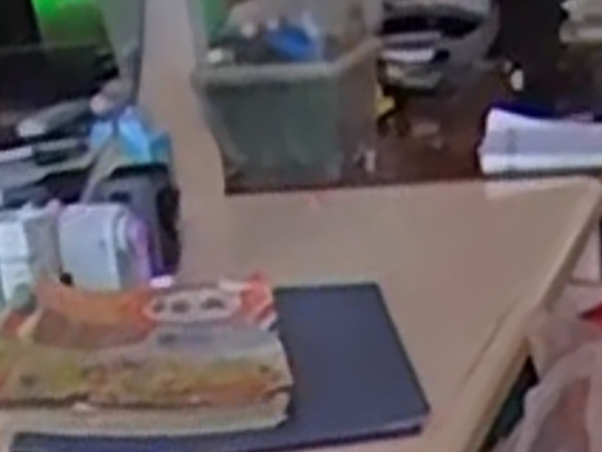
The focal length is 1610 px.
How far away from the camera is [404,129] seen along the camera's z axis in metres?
2.111

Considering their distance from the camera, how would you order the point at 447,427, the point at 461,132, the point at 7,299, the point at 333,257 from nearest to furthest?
the point at 447,427
the point at 7,299
the point at 333,257
the point at 461,132

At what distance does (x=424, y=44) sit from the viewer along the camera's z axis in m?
2.220

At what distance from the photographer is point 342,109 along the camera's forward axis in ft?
5.378

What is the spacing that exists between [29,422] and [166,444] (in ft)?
0.267

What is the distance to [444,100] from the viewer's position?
2.183m

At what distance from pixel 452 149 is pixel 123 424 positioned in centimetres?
129.4

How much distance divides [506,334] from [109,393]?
28.3cm

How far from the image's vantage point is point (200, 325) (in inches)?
43.87

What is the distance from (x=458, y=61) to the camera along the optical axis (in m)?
2.239

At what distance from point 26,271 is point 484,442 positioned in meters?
0.422

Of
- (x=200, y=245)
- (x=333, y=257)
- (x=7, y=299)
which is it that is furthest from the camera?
(x=200, y=245)

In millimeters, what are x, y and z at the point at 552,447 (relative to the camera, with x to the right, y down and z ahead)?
(128, 113, 822)

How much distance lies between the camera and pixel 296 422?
93.8 centimetres

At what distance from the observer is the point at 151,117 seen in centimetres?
152.0

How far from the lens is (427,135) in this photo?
2.146 m

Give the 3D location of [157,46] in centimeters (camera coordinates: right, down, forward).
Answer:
(-13.8, -17.2, 155.5)

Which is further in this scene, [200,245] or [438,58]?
[438,58]

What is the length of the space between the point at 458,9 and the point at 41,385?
145.6cm

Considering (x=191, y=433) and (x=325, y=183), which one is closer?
(x=191, y=433)

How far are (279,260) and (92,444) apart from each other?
1.723 feet

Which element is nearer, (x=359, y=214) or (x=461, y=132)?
(x=359, y=214)

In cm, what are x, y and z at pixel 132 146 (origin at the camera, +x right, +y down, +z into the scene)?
(-15.0, -7.1, 143.4)
